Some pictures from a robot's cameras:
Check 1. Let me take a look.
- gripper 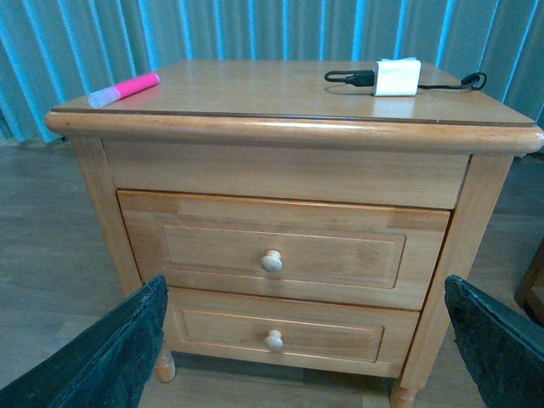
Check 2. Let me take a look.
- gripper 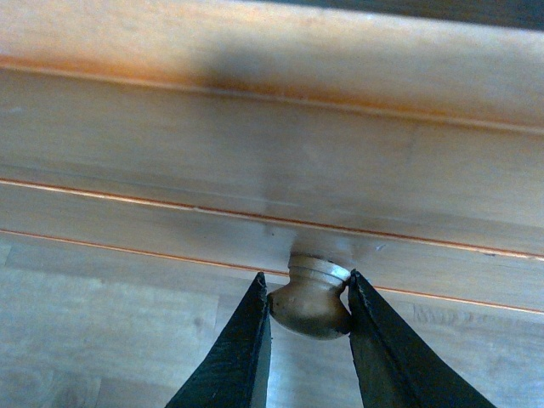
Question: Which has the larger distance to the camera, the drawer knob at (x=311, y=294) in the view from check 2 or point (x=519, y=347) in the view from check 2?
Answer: Point (x=519, y=347) in the view from check 2

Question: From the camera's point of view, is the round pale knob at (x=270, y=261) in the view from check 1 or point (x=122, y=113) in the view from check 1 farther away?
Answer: The round pale knob at (x=270, y=261) in the view from check 1

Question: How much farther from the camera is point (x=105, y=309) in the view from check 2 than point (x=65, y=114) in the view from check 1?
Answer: 8.3cm

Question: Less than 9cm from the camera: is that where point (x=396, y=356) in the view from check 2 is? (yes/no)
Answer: Yes

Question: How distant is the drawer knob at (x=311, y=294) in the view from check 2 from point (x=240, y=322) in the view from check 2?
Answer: About 1.9cm

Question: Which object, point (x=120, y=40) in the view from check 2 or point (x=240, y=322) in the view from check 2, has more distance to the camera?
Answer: Point (x=240, y=322) in the view from check 2

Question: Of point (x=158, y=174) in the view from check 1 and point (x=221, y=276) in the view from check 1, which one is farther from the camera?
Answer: Point (x=221, y=276) in the view from check 1

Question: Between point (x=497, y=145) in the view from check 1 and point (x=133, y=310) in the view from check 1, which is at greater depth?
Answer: Point (x=497, y=145) in the view from check 1

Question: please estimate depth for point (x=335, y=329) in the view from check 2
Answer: About 8.5cm

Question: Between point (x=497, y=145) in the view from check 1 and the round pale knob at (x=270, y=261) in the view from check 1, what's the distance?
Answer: About 24.5cm

